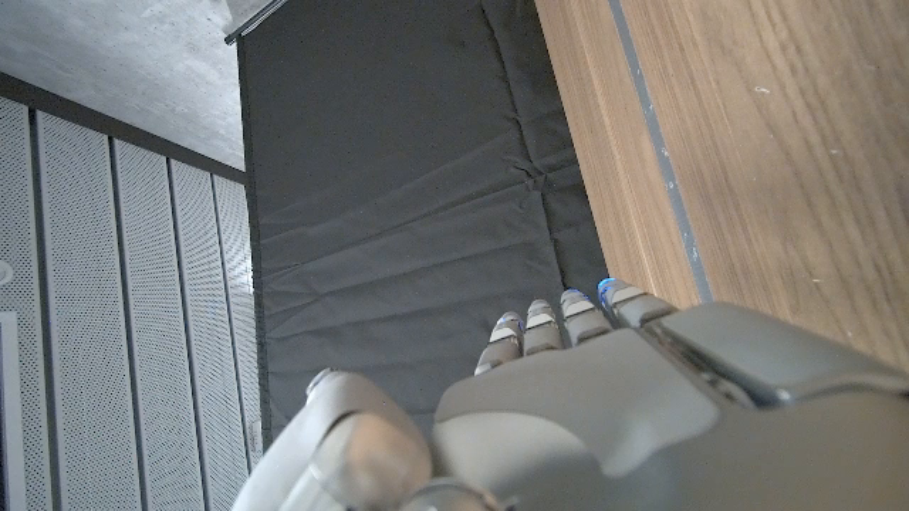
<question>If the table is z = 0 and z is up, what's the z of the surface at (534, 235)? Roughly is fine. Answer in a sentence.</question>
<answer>Its height is 9 centimetres.</answer>
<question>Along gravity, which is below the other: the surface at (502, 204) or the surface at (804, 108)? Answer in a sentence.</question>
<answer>It's the surface at (804, 108).</answer>
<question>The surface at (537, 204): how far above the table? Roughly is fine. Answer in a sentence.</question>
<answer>It's 7 centimetres up.</answer>
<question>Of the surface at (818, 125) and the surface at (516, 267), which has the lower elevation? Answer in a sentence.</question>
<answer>The surface at (818, 125) is lower.</answer>
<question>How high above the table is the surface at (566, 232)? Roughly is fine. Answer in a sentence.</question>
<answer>It's 3 centimetres up.</answer>
